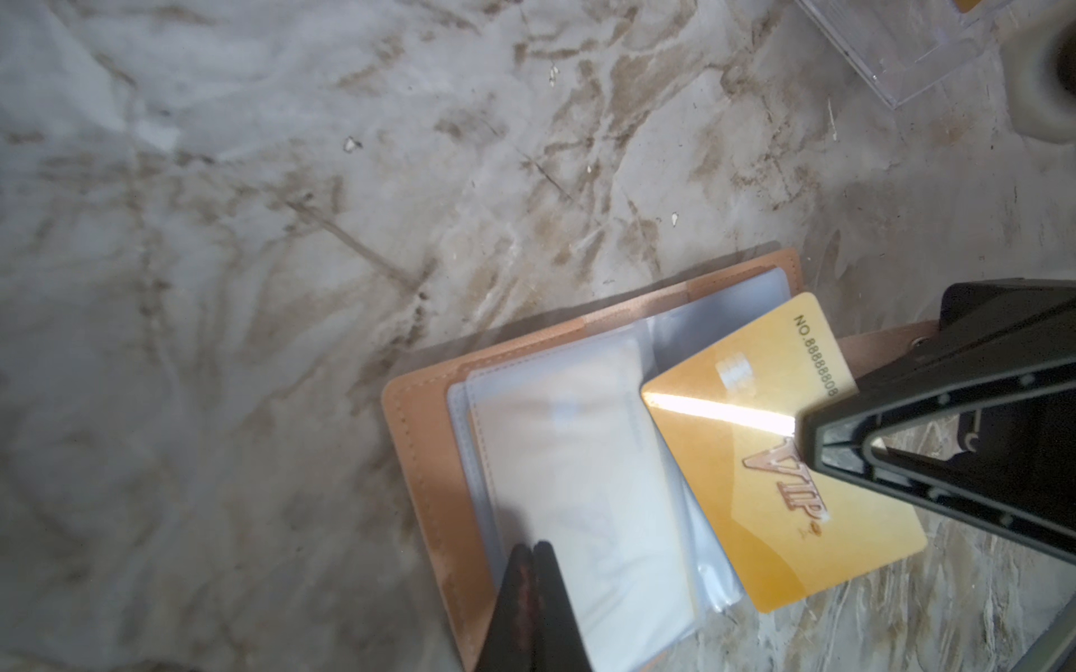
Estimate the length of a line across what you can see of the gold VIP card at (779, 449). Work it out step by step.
True span ≈ 8.2 cm
Opposite edges: (724, 339), (845, 581)
Apparent span = √((845 − 724)² + (581 − 339)²) = 271 px
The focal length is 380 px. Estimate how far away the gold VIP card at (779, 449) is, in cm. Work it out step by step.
Distance = focal length × true span ÷ apparent span = 380 × 8.2 ÷ 271 = 11.5 cm
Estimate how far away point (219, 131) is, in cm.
8.1
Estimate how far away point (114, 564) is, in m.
0.073
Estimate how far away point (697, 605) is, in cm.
12.2
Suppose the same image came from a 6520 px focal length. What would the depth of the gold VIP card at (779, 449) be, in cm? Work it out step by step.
Distance = focal length × true span ÷ apparent span = 6520 × 8.2 ÷ 271 = 197.3 cm
